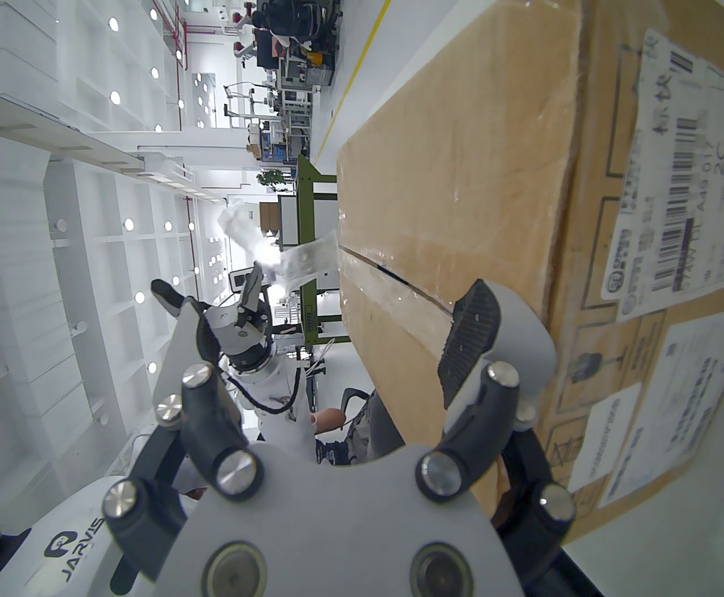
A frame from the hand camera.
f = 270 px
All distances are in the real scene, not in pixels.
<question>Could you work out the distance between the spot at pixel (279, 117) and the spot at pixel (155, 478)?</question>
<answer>about 6.18 meters</answer>
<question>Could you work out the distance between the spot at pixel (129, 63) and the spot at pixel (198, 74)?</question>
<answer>about 1.60 meters</answer>
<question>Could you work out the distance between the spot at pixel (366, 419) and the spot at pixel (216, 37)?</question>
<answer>about 7.90 meters</answer>
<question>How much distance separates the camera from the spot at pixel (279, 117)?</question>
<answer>about 5.11 meters</answer>
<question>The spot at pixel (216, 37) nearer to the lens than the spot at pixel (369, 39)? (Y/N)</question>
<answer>N</answer>
